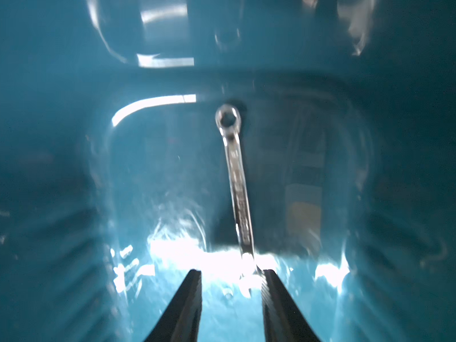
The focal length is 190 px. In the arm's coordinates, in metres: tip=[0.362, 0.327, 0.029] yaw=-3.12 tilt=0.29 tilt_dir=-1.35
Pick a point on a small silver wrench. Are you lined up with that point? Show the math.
Small silver wrench: pixel (227, 112)
Going straight down, the gripper lands at: (230, 260)
Offset right in the image: about -0.002 m
Offset up in the image: about 0.075 m
Image right, in the arm's axes = (cos(yaw), sin(yaw)) = (cos(-3.12), sin(-3.12)) = (-1.000, -0.022)
Image up, in the arm's axes = (-sin(yaw), cos(yaw)) = (0.022, -1.000)
Move = offset right * image right + offset up * image up = -0.002 * (-1.000, -0.022) + 0.075 * (0.022, -1.000) = (0.004, -0.075) m
New position = tip + move = (0.362, 0.327) + (0.004, -0.075) = (0.366, 0.252) m
Length of the move = sqrt(0.004^2 + (-0.075)^2) = 0.075 m
Lined up (within 0.02 m)? 0.075 >= 0.02, so no
